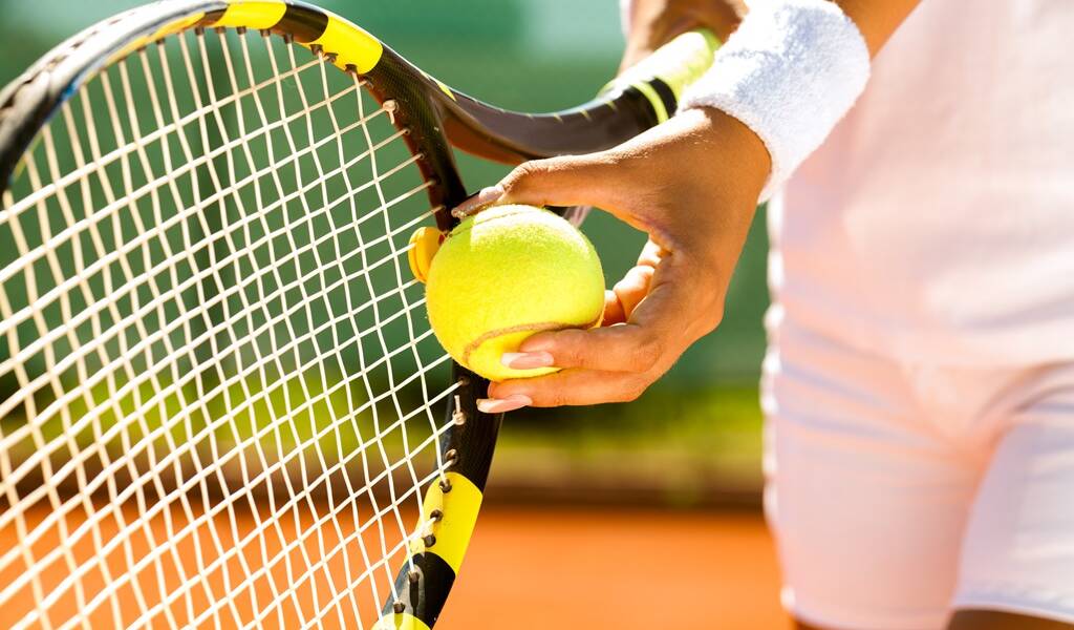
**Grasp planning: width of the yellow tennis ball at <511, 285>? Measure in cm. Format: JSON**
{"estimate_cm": 6.7}

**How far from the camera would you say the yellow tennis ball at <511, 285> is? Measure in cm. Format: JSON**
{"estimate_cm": 71.2}

